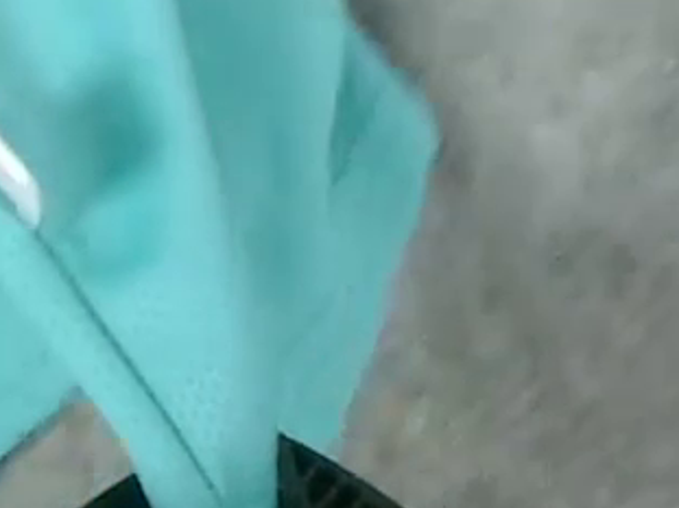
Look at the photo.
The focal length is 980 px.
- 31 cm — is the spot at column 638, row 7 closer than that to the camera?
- Yes
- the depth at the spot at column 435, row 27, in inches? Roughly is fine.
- The depth is 9 in.
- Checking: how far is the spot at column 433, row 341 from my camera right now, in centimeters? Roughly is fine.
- Around 23 cm.
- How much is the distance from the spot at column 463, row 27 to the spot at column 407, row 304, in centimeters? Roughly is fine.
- Estimated: 6 cm.
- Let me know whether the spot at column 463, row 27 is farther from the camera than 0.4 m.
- No
